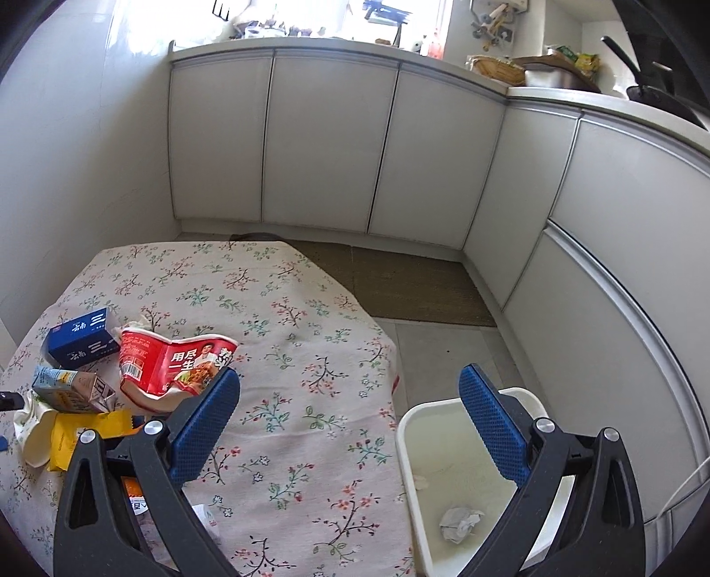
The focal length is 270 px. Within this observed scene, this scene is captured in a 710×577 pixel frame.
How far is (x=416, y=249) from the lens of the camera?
105.4cm

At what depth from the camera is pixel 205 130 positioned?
732mm

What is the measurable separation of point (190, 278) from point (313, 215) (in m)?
0.648

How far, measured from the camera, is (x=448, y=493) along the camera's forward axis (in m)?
0.380

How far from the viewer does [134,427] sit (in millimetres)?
176

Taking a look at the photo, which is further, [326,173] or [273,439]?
[326,173]

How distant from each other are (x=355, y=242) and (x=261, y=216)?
37.2 centimetres

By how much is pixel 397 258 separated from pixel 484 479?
845 mm

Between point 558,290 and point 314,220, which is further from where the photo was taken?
point 314,220

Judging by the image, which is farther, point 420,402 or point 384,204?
point 384,204

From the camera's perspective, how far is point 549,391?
1.584 ft

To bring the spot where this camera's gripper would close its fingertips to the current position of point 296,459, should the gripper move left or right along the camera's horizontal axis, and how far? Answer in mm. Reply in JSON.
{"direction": "left", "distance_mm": 49}

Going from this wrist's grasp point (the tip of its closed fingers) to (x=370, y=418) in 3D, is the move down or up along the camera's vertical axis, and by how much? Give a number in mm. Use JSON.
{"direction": "down", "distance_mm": 91}

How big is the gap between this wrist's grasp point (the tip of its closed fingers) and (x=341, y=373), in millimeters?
184

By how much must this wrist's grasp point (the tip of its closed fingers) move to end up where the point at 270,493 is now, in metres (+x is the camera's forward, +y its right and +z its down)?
(0.056, -0.069, 0.137)

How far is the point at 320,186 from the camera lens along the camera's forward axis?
0.887 metres

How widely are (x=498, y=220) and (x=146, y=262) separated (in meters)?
0.958

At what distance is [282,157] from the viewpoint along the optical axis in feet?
2.677

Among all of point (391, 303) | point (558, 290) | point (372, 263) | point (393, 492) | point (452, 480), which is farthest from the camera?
point (372, 263)

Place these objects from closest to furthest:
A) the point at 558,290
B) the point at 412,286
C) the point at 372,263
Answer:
the point at 558,290, the point at 412,286, the point at 372,263

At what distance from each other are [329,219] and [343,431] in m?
0.832

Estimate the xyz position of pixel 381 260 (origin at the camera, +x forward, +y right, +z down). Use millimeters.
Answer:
(1026, 125, -127)

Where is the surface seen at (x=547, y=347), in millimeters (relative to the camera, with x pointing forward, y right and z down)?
(520, 478, 128)

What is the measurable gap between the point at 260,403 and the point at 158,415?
110 mm

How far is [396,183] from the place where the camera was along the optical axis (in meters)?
0.878

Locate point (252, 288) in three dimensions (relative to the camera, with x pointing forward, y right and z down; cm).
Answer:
(39.4, -14.3, -0.9)

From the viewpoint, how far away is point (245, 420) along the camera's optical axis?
23.7cm
